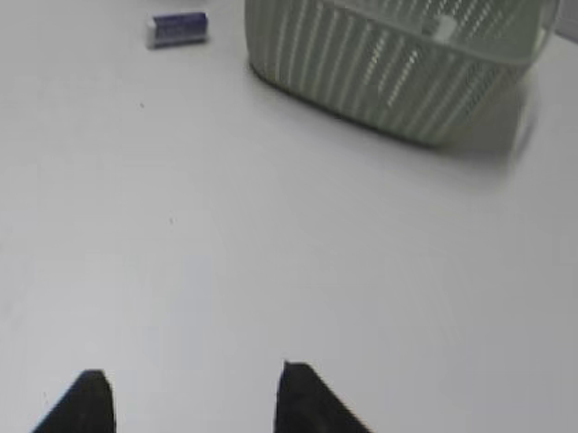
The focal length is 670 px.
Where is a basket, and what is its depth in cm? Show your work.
Location: (380, 51)
Edges: (249, 65), (533, 65)
Size in the image = 533 - 249 = 284 px
Physical size ~ 19.4 cm
Depth = focal length * physical size / size in the image = 670 * 19.4 / 284 = 45.8 cm
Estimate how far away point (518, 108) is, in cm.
54.0
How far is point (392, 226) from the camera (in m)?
0.457
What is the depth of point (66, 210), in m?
0.430
